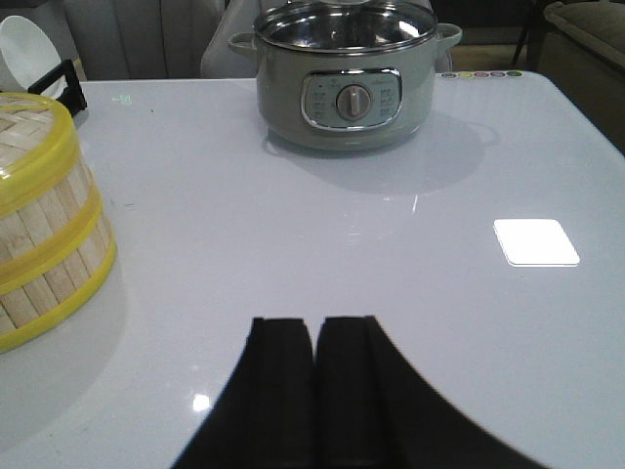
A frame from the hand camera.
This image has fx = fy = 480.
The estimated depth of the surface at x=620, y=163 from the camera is 60 cm.
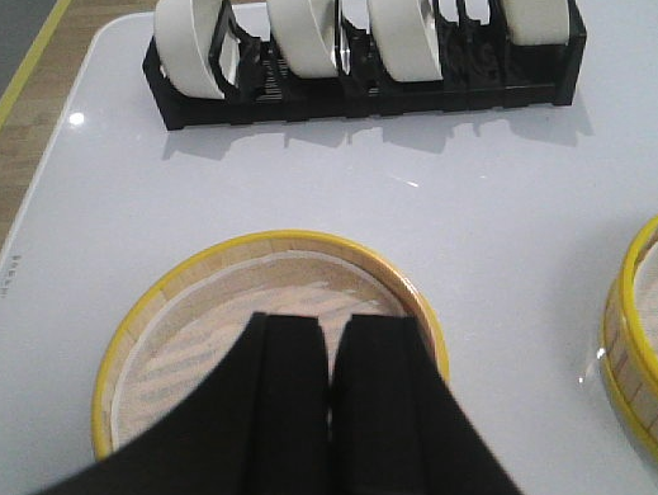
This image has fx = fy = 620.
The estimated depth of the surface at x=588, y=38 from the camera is 65 cm.
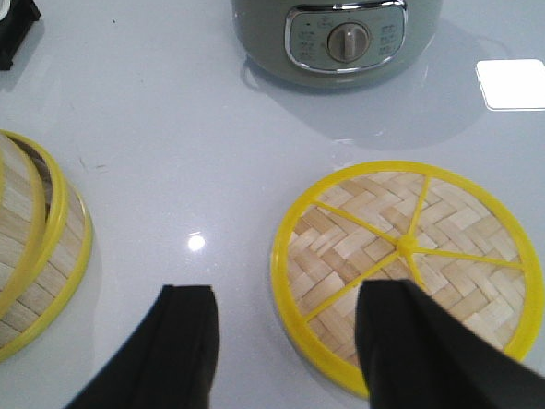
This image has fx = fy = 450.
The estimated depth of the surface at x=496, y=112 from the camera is 49 cm.
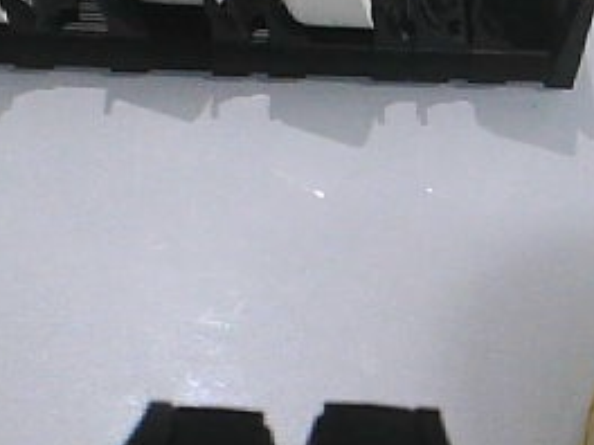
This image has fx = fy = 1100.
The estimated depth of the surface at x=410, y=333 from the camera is 54 cm.
